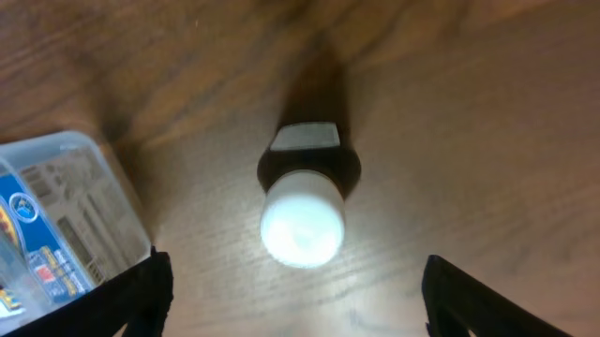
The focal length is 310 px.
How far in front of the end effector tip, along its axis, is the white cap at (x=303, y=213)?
0.5 inches.
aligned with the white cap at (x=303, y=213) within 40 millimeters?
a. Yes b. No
a
